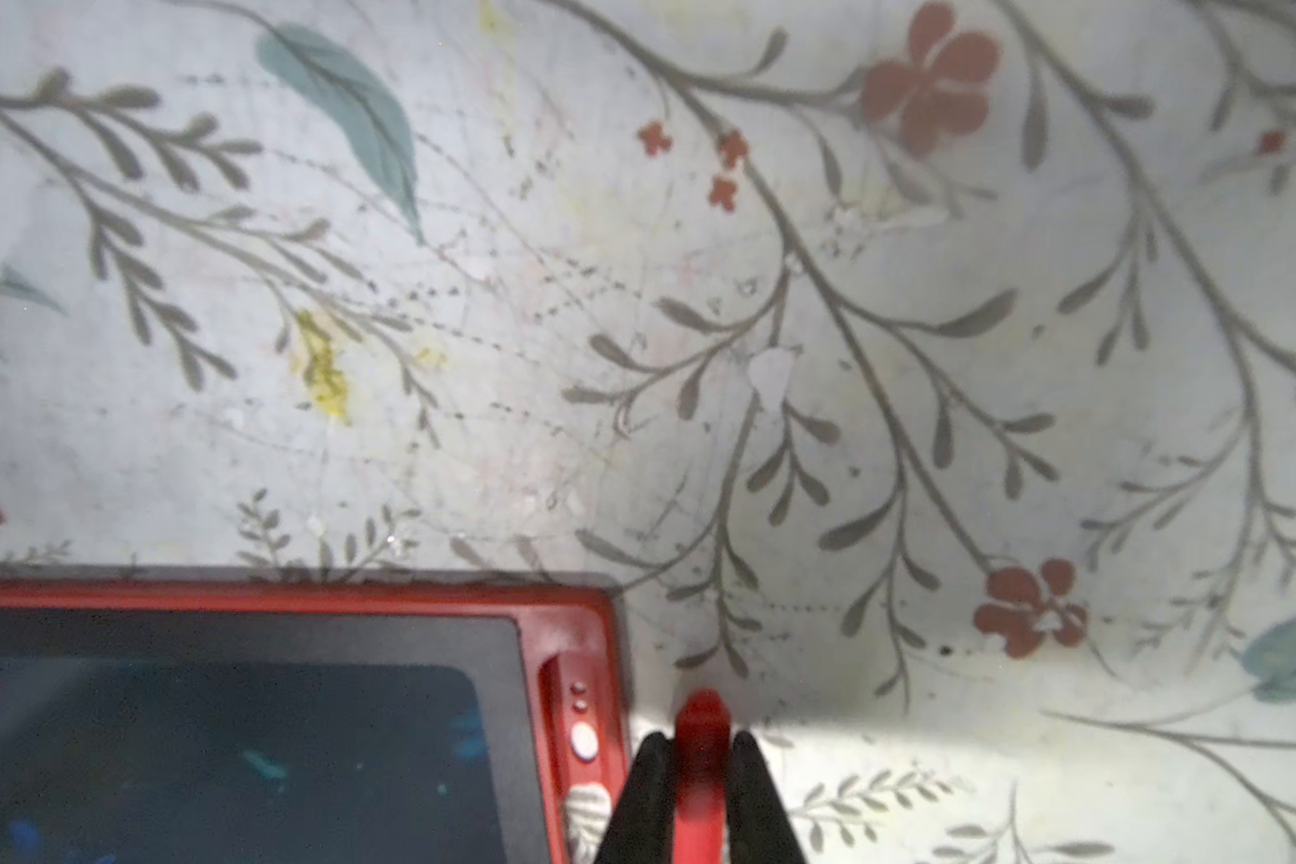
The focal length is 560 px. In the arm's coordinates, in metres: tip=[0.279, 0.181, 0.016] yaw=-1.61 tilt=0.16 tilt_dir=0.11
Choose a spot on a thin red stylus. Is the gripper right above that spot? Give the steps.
Thin red stylus: pixel (705, 716)
Going straight down, the gripper lands at: (709, 754)
Offset right in the picture ~ 0.000 m
Offset up in the picture ~ 0.004 m
Picture right, in the arm's axes = (cos(yaw), sin(yaw)) = (cos(-1.61), sin(-1.61)) = (-0.039, -0.999)
Picture up, in the arm's axes = (-sin(yaw), cos(yaw)) = (0.999, -0.039)
Move = offset right * picture right + offset up * picture up = 0.000 * (-0.039, -0.999) + 0.004 * (0.999, -0.039) = (0.004, 0.000) m
New position = tip + move = (0.279, 0.181) + (0.004, 0.000) = (0.283, 0.181) m
Distance to move = sqrt(0.004**2 + 0.000**2) = 0.004 m
Lined up (within 0.02 m)? 0.004 < 0.02, so yes
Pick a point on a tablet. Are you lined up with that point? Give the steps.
Tablet: pixel (227, 769)
Going straight down, the gripper lands at: (709, 754)
Offset right in the picture ~ -0.090 m
Offset up in the picture ~ -0.009 m
Picture right, in the arm's axes = (cos(yaw), sin(yaw)) = (cos(-1.61), sin(-1.61)) = (-0.039, -0.999)
Picture up, in the arm's axes = (-sin(yaw), cos(yaw)) = (0.999, -0.039)
Move = offset right * picture right + offset up * picture up = -0.090 * (-0.039, -0.999) + (-0.009) * (0.999, -0.039) = (-0.005, 0.090) m
New position = tip + move = (0.279, 0.181) + (-0.005, 0.090) = (0.274, 0.271) m
Distance to move = sqrt((-0.005)**2 + 0.090**2) = 0.090 m
Lined up (within 0.02 m)? 0.090 >= 0.02, so no
